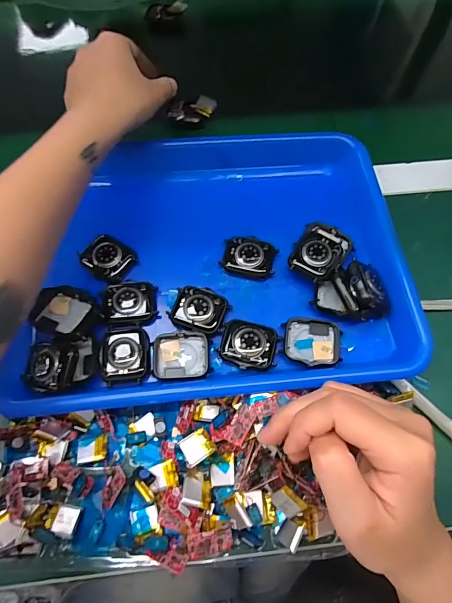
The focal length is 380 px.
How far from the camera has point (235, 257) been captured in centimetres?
32.4

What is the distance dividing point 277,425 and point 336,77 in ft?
6.493

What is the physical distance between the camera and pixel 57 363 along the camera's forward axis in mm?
277

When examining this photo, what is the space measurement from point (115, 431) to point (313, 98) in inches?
76.18

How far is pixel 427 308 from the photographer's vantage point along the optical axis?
0.333 m

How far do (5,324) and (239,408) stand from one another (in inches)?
6.22

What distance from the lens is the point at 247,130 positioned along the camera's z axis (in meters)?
1.767

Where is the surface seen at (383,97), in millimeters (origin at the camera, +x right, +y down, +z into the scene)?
(698, -904, 1672)

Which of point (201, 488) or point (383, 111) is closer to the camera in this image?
point (201, 488)

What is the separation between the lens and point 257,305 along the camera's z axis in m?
0.318

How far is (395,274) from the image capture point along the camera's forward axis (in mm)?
311

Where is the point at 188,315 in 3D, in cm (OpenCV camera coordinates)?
(-3.0, 1.1, 30.4)

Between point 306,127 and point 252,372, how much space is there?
181.3 cm

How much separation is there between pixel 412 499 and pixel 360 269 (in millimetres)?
175

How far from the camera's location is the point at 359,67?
1735mm

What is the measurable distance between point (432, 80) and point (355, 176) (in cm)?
152.7

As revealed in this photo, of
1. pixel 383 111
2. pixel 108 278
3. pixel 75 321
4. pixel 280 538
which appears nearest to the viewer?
pixel 280 538

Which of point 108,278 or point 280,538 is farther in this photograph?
point 108,278

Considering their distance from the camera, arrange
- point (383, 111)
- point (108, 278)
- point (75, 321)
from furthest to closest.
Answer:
point (383, 111) > point (108, 278) > point (75, 321)

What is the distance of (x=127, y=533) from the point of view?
25.7cm

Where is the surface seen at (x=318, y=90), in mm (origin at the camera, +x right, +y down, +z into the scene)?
(444, -1010, 1806)

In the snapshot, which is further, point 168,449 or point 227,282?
point 227,282

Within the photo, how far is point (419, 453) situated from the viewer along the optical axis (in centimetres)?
17.7
